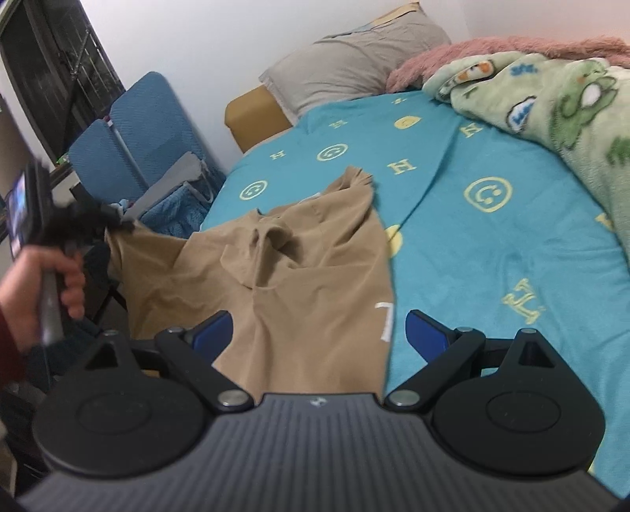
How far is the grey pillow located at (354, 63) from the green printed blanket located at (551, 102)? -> about 69.6cm
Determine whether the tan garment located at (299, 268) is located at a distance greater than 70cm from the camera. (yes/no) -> no
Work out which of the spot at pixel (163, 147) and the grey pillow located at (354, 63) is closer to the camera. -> the grey pillow located at (354, 63)
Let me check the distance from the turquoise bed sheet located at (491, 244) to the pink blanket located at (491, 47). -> about 55.8cm
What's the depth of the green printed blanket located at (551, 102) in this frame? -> about 30.5cm
